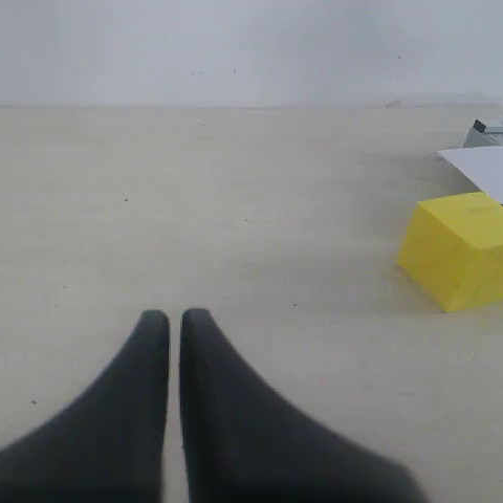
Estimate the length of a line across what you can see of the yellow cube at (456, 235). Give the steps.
Physical size ≈ 8.6 cm
Edges: (456, 195), (456, 310)
Size in the image = 310 − 195 = 115 px
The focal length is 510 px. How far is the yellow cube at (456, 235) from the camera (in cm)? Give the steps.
Distance = focal length × physical size ÷ size in the image = 510 × 8.6 ÷ 115 = 38.1 cm
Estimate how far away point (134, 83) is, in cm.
65.6
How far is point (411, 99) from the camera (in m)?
0.701
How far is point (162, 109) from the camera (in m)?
0.674
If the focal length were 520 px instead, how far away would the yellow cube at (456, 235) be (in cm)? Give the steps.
Distance = focal length × physical size ÷ size in the image = 520 × 8.6 ÷ 115 = 38.9 cm
